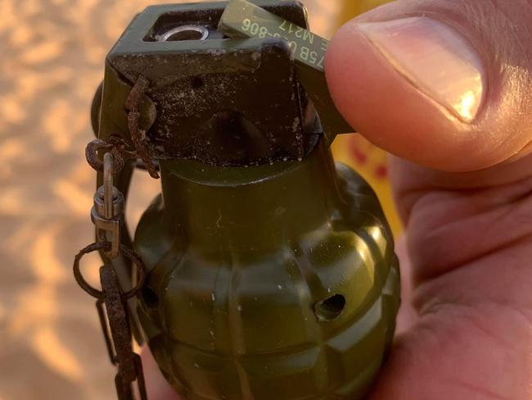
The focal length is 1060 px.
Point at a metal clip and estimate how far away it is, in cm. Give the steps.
Location: (108, 210)
Endpoints: (106, 152), (110, 258)
Apparent size = sqrt((110 - 106)^2 + (258 - 152)^2) = 106 px
True size ≈ 1.4 cm
Depth = focal length * true size / apparent size = 1060 * 1.4 / 106 = 14.0 cm
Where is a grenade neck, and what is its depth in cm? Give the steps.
Location: (248, 202)
Endpoints: (166, 211), (336, 194)
Apparent size = sqrt((336 - 166)^2 + (211 - 194)^2) = 171 px
True size ≈ 2.2 cm
Depth = focal length * true size / apparent size = 1060 * 2.2 / 171 = 13.6 cm
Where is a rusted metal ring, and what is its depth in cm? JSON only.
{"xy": [108, 247], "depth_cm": 14.2}
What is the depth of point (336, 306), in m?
0.143
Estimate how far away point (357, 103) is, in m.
0.128
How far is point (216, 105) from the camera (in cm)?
13.3
